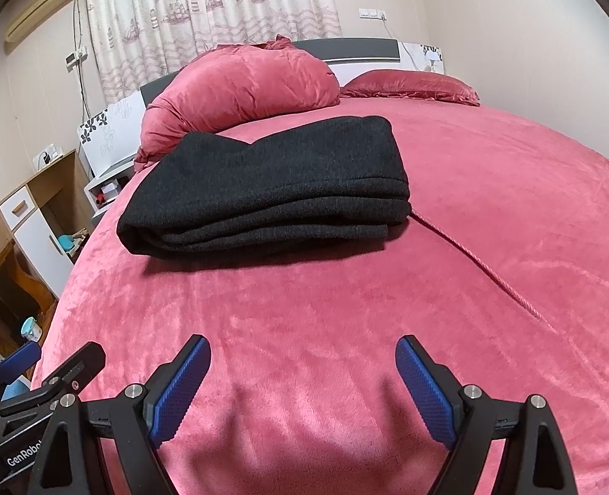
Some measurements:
Input: What's the distance from my viewpoint to the dark grey knitted garment at x=270, y=192? A rough figure will do. Use a full sentence.
Output: In this image, the depth of the dark grey knitted garment at x=270, y=192 is roughly 210 mm.
Input: What's the distance from my viewpoint to the surface at x=495, y=311? A rough figure will do. Use a full sentence.
Output: In this image, the depth of the surface at x=495, y=311 is roughly 157 mm.
Input: What's the distance from my viewpoint to the pink bed at x=477, y=221? A rough figure will do. Use a full sentence.
Output: In this image, the depth of the pink bed at x=477, y=221 is roughly 232 mm.
Input: What's the distance from my viewpoint to the surface at x=173, y=398? A rough figure will do. Use a full sentence.
Output: In this image, the depth of the surface at x=173, y=398 is roughly 71 mm.
Input: What's the distance from my viewpoint to the surface at x=376, y=157? A rough figure will do. Use a full sentence.
Output: In this image, the depth of the surface at x=376, y=157 is roughly 225 mm.
Input: What's the distance from my viewpoint to the surface at x=383, y=321? A rough figure will do. Use a full sentence.
Output: In this image, the depth of the surface at x=383, y=321 is roughly 176 mm.
Input: What depth does the camera see the surface at x=122, y=332 at? A rough figure will do. Use a full sentence.
Output: The distance between the lens and the surface at x=122, y=332 is 204 mm.
